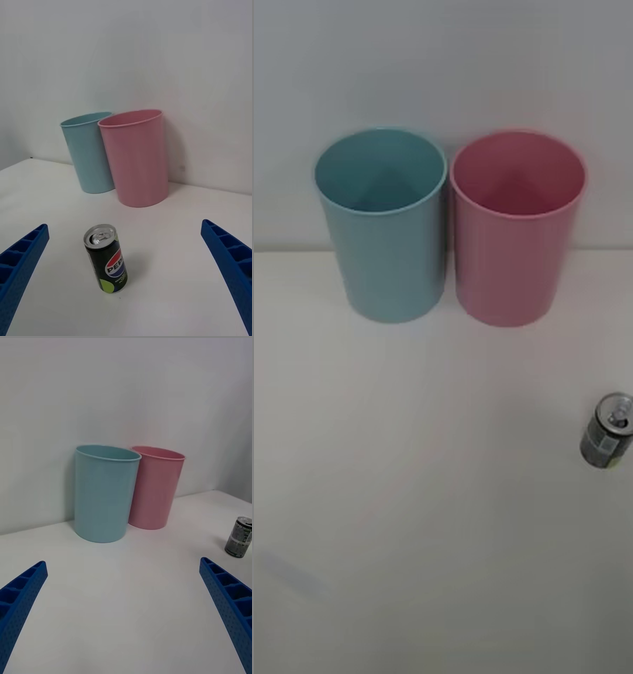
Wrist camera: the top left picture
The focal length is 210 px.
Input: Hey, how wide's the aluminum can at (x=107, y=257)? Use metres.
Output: ~0.049 metres.
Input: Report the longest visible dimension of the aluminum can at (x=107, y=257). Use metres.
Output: ~0.114 metres.
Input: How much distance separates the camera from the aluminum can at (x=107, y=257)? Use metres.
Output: ~0.306 metres.
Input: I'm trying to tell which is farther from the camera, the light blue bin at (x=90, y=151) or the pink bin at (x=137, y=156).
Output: The light blue bin.
